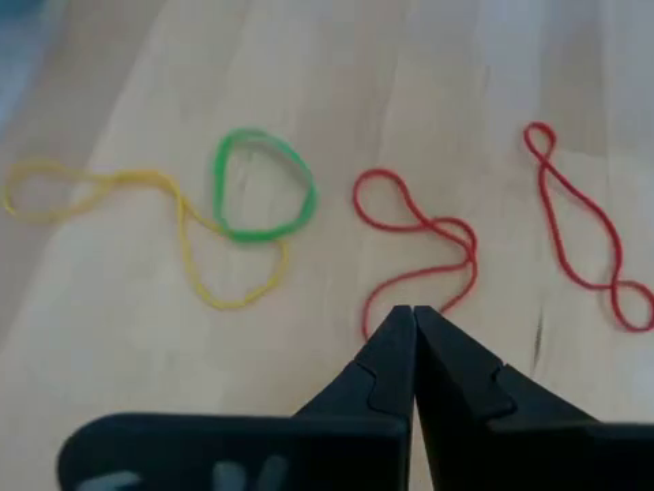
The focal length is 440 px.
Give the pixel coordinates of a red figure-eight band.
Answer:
(424, 270)

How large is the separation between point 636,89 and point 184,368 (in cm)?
32.8

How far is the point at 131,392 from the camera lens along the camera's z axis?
0.621 ft

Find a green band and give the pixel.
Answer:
[263,184]

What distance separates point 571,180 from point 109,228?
0.252 m

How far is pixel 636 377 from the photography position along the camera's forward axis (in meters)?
0.214

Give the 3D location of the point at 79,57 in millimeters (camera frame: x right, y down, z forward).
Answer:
(-131, -100, 244)

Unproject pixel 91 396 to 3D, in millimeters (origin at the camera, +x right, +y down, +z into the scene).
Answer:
(-97, 62, 187)

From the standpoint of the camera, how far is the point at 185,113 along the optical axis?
0.239 metres

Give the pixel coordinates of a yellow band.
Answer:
(135,177)

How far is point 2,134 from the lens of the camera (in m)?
0.224

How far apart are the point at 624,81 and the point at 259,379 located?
0.302 meters

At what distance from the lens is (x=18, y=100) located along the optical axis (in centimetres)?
23.1

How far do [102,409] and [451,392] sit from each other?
0.550ft

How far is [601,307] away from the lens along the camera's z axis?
225 millimetres

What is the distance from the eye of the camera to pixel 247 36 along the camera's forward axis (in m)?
0.262

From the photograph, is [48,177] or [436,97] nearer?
[48,177]

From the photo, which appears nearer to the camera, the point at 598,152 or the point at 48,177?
the point at 48,177

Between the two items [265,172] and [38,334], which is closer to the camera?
[38,334]

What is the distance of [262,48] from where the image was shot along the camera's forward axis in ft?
0.853
